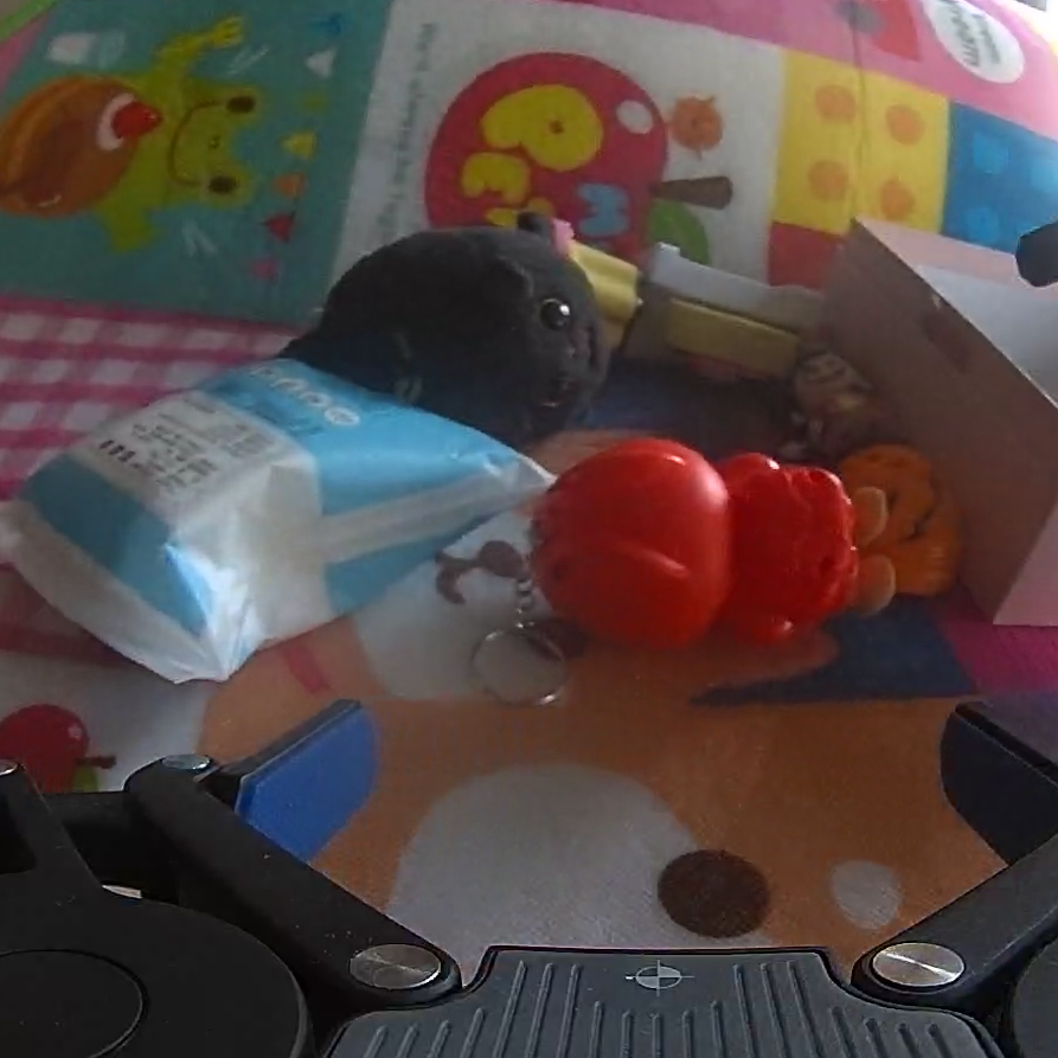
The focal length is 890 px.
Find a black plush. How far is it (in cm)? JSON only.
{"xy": [475, 329], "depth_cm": 23.4}
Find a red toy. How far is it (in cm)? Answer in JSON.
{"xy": [688, 543], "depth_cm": 20.0}
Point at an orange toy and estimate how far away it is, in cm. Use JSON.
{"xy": [902, 519], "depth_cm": 26.2}
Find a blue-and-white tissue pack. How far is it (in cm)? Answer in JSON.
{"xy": [262, 507], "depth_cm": 17.4}
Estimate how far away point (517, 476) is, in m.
0.22
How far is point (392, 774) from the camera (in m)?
0.17
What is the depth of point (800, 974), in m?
0.06
